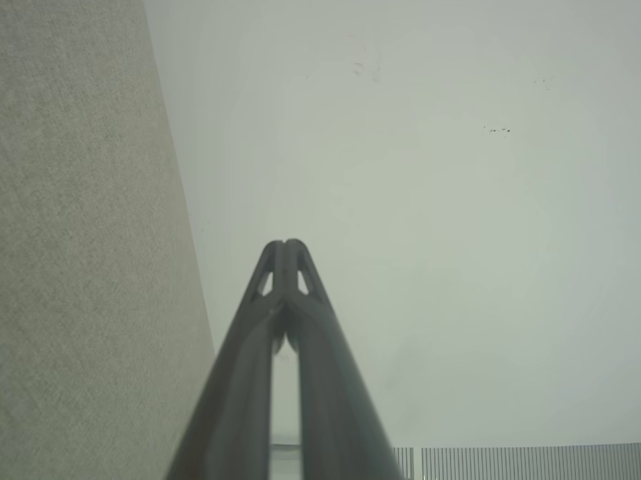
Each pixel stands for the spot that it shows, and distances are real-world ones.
The estimated distance from pixel column 348, row 147 to pixel column 621, row 460 is 123.0 cm.
Comparing pixel column 108, row 357 and pixel column 621, row 460, the smaller distance from the camera belongs to pixel column 108, row 357.
Along the camera's viewing axis, pixel column 519, row 190 is 67.0 cm out.
Relative to the camera, pixel column 197, row 380 sits at a depth of 43.8 cm.
The distance from the camera to pixel column 565, row 376 is 92.0 cm.
The range from the camera to pixel column 348, row 147 is 59.6 cm.
Taking depth into account, pixel column 108, row 357 and pixel column 519, row 190 are 71.0 cm apart.
The estimated depth of pixel column 394, row 172 from the camera is 62.9 cm.
